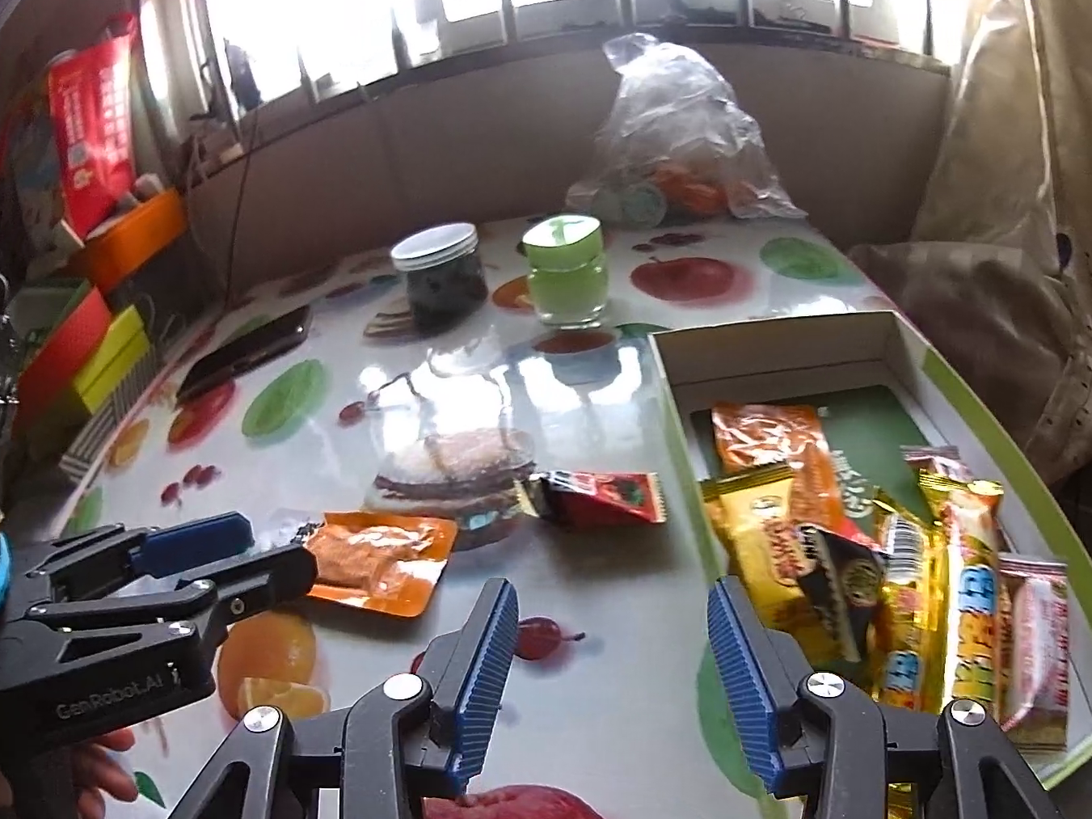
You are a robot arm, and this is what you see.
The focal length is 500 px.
<question>width of the green-lidded jar at x=562, y=247?</question>
<answer>~52 mm</answer>
<question>If I'm looking through this camera, how far away is the green-lidded jar at x=562, y=247?</question>
<answer>~296 mm</answer>
<question>How much distance separates the camera from the phone at x=280, y=335?</question>
<answer>~389 mm</answer>
